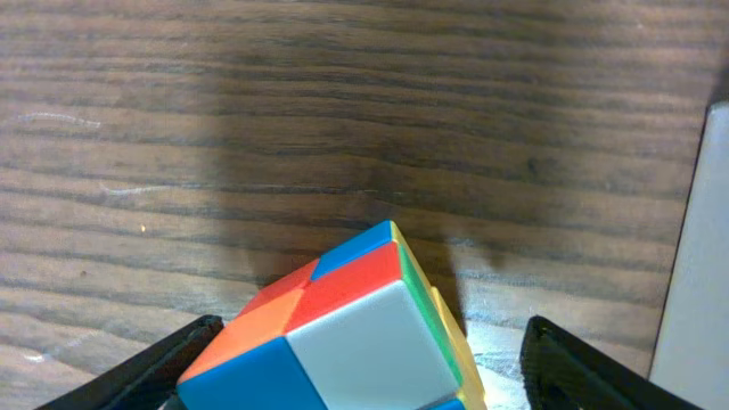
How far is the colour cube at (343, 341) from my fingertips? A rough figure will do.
Roughly 3 cm.
